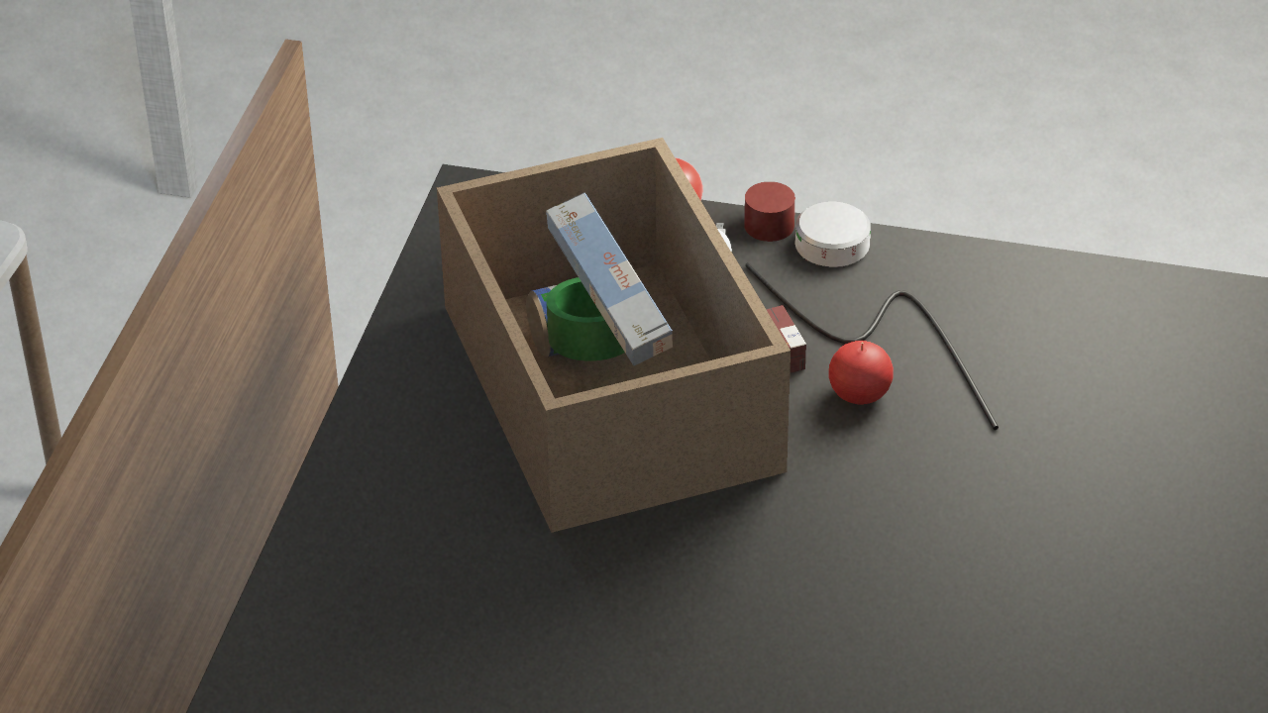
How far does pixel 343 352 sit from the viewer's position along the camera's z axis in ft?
13.94

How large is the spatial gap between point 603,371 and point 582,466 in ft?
0.81

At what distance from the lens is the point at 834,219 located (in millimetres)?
3323

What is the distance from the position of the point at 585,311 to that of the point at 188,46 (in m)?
1.88

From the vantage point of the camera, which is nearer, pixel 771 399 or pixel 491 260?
pixel 771 399

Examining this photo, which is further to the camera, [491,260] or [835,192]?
[835,192]

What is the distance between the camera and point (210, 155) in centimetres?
460.4

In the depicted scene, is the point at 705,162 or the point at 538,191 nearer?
the point at 538,191

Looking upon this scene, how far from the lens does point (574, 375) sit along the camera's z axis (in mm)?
3176

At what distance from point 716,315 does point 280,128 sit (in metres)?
0.60

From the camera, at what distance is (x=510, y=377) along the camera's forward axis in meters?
3.01

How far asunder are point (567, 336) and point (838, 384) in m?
0.29

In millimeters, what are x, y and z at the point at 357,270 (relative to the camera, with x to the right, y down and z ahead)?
(-416, -129, 4386)

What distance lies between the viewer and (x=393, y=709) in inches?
111.02

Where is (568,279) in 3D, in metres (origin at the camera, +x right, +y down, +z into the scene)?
(-0.074, -0.086, 3.287)

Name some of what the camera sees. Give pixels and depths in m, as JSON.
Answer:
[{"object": "can", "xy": [832, 234], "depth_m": 3.303}, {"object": "cylinder", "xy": [770, 211], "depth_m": 3.324}]

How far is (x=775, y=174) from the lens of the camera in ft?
14.93

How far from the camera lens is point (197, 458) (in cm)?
326.1
